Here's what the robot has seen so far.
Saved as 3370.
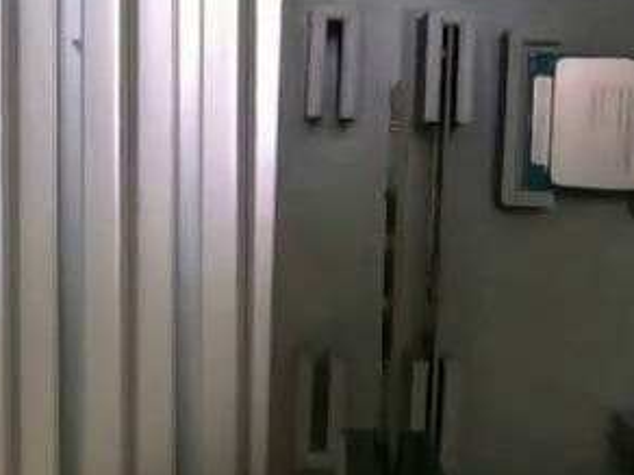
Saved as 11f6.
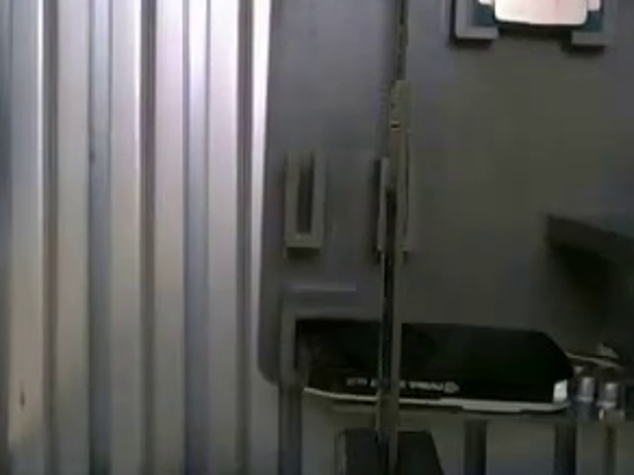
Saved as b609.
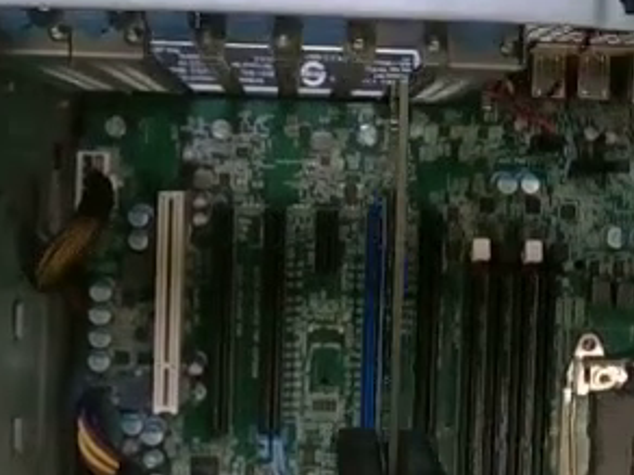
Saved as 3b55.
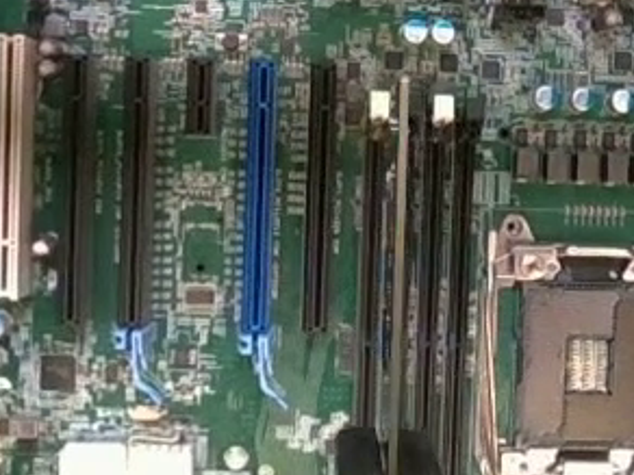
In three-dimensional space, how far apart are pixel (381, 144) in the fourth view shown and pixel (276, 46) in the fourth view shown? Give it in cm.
roughly 5 centimeters
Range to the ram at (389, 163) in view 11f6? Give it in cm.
roughly 34 centimeters
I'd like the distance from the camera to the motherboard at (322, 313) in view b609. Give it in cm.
roughly 35 centimeters
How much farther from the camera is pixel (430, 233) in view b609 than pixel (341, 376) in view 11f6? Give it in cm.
6 centimeters
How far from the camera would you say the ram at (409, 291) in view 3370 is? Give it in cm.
roughly 29 centimeters
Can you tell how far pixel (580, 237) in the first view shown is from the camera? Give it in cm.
roughly 29 centimeters
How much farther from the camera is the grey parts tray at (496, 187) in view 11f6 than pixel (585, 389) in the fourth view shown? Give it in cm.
5 centimeters
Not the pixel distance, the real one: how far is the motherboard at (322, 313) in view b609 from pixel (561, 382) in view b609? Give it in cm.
roughly 10 centimeters
